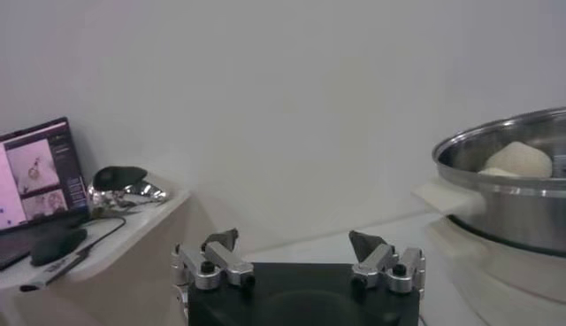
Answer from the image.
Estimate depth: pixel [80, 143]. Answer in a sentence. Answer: In camera coordinates, pixel [80, 143] has a depth of 74.1 cm.
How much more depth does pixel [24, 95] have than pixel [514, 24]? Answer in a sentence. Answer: With pixel [514, 24] set to zero depth, pixel [24, 95] sits at 13.8 cm.
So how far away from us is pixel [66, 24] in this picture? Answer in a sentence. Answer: In this image, the depth of pixel [66, 24] is roughly 68.3 cm.
